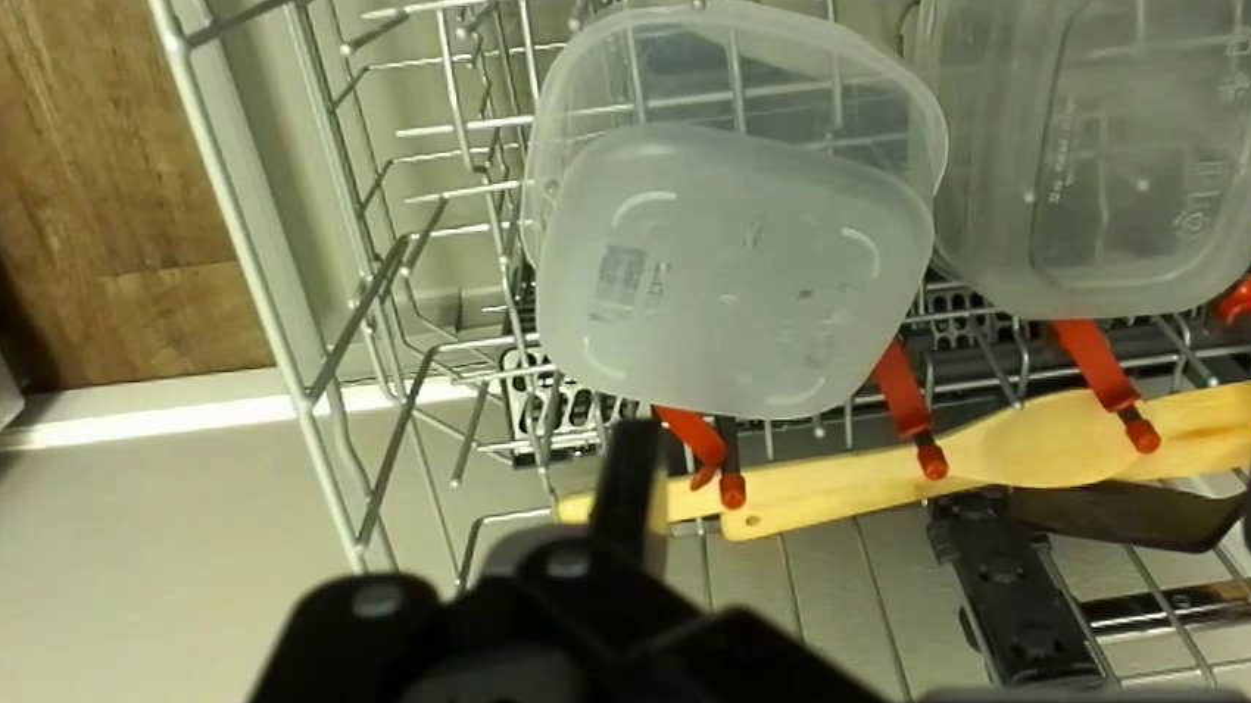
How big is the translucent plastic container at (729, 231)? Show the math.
Actual span ~ 16.3 cm
Edges: (525, 174), (932, 241)
Span in the image = sqrt((932 - 525)**2 + (241 - 174)**2) = 412 px
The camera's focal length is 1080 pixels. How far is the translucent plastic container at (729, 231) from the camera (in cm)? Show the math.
Depth = focal length * actual span / span in the image = 1080 * 16.3 / 412 = 42.7 cm
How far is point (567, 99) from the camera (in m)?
0.411
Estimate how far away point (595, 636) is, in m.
0.103
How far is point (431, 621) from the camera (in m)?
0.107
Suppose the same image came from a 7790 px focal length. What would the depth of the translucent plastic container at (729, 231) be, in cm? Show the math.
Depth = focal length * actual span / span in the image = 7790 * 16.3 / 412 = 308.2 cm
